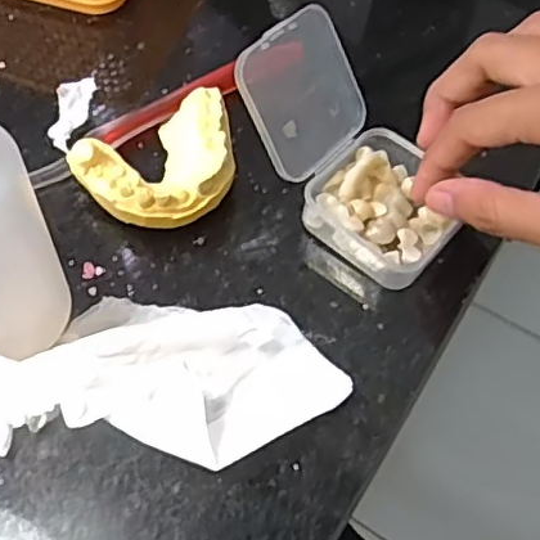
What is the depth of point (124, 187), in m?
0.283
